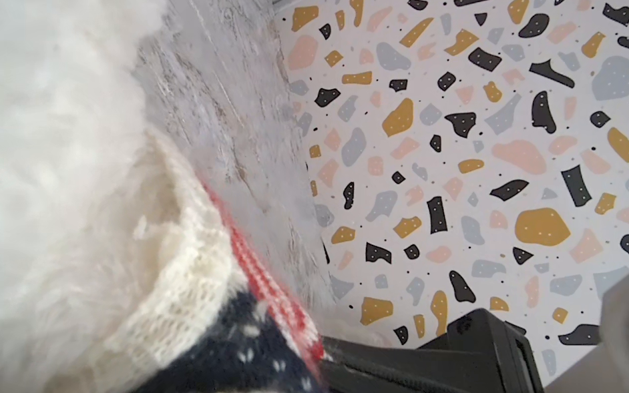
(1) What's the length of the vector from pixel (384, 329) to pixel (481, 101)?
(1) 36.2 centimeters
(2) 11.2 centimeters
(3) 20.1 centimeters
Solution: 1
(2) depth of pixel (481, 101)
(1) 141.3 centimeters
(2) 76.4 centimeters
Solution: 2
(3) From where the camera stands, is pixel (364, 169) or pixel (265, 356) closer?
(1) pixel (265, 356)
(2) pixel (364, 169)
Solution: 1
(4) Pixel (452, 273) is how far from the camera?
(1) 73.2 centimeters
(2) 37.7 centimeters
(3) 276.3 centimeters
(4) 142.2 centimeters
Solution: 1
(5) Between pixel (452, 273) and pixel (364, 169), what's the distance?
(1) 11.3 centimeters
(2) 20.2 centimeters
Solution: 2
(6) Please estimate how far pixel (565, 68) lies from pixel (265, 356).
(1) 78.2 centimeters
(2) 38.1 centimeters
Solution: 1
